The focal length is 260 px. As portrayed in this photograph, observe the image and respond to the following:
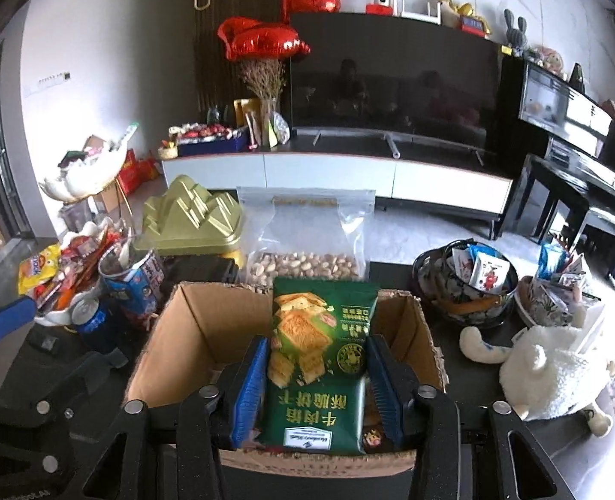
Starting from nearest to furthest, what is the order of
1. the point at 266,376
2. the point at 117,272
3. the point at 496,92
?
the point at 266,376 < the point at 117,272 < the point at 496,92

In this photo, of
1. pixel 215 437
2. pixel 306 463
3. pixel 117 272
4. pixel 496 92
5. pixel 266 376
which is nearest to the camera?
pixel 215 437

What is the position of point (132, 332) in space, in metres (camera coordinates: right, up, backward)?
(-0.279, -0.125, -0.337)

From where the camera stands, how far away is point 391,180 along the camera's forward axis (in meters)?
1.21

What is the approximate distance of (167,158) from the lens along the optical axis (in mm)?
1292

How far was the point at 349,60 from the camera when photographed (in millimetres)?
1125

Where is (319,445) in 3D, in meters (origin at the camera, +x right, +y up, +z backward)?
(0.004, -0.079, -0.085)

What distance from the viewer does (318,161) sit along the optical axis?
3.980 ft

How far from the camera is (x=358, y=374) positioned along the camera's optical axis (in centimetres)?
10.4

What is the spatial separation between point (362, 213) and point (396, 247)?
907 mm

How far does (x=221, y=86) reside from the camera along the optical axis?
1364 millimetres

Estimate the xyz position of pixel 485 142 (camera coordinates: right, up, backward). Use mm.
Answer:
(1050, 670, -1224)

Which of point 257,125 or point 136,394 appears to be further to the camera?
point 257,125

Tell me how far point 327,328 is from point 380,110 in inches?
57.71

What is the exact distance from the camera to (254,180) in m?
1.33

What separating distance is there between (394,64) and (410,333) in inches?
56.11

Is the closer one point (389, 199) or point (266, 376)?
point (266, 376)

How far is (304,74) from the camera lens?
3.962 feet

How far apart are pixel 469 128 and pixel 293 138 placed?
1.03 m

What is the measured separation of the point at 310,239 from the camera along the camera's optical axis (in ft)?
1.32

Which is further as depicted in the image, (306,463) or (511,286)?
(511,286)

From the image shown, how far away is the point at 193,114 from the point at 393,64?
2.81 meters

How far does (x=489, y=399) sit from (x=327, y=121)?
145.5 centimetres
